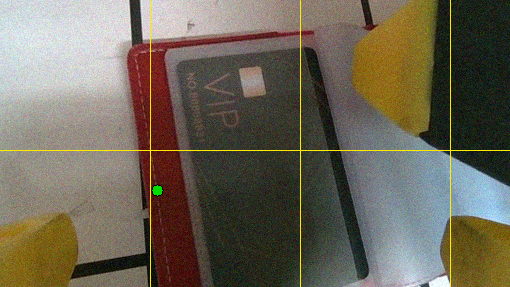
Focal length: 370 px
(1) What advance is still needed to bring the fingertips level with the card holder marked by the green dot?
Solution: Roughly 1.0 inches.
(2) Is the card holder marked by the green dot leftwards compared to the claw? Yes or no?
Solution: Yes
